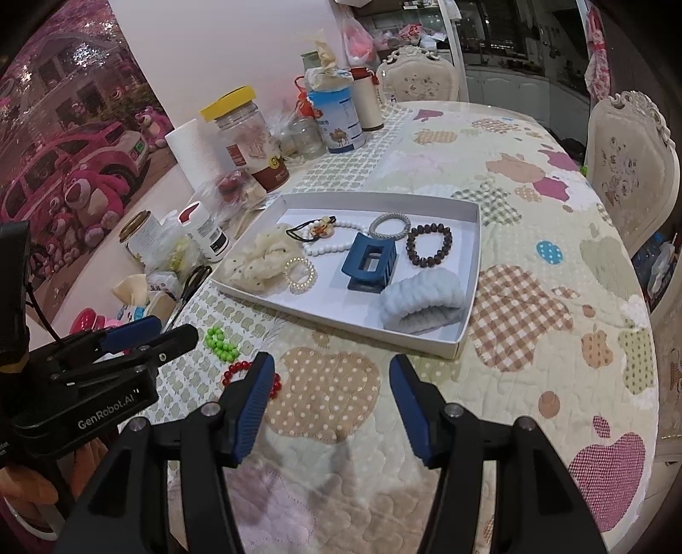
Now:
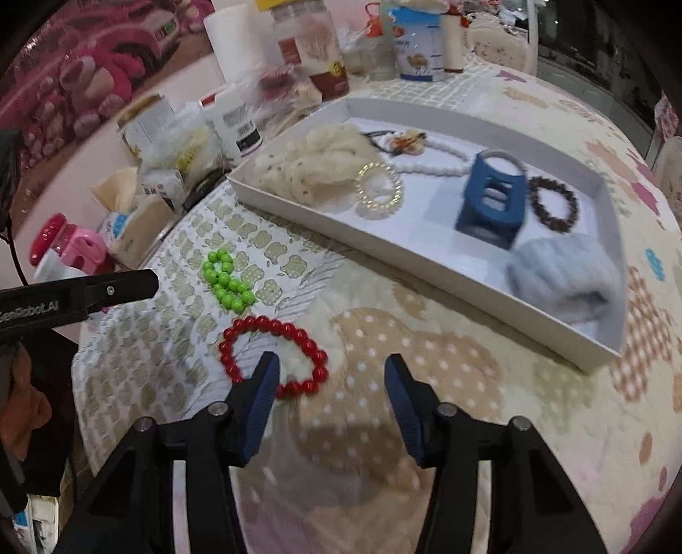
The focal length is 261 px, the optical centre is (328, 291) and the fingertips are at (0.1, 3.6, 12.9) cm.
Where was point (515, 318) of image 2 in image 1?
[378, 337]
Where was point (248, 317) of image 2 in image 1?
[236, 363]
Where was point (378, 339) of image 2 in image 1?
[305, 362]
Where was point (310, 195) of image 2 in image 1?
[261, 285]
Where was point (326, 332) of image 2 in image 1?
[278, 364]
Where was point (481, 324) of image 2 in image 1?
[363, 344]
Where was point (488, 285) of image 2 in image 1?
[355, 324]
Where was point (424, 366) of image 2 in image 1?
[330, 372]
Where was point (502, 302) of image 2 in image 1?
[366, 330]
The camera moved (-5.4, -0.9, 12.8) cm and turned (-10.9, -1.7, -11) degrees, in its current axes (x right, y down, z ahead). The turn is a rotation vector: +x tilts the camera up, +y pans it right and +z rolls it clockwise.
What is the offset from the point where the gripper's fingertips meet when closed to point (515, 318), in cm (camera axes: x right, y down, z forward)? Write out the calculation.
In image 1: (378, 337)
Lens distortion: too large to triangulate
Estimated depth ≈ 11.7 cm
Right of the camera ≈ 10.3 cm
Down from the camera ≈ 1.5 cm
Offset = (right, down, depth) − fingertips = (10.3, 1.5, 11.7) − (0.1, 3.6, 12.9) = (10.2, -2.1, -1.2) cm
Would closing now pinch that exact spot? no
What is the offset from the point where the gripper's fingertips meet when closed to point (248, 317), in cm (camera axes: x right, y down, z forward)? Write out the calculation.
In image 1: (236, 363)
Lens distortion: too large to triangulate
Estimated depth ≈ 16.5 cm
Right of the camera ≈ -5.3 cm
Down from the camera ≈ 1.7 cm
Offset = (right, down, depth) − fingertips = (-5.3, 1.7, 16.5) − (0.1, 3.6, 12.9) = (-5.4, -1.9, 3.6) cm
Would closing now pinch that exact spot? no
